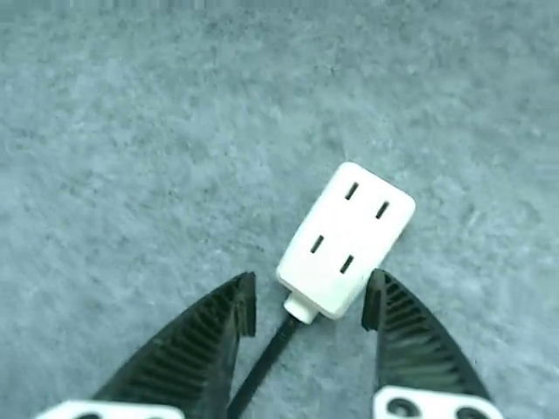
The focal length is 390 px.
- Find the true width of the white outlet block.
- 1.1 inches
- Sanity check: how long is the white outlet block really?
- 2.2 inches
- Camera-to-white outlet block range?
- 5.2 inches
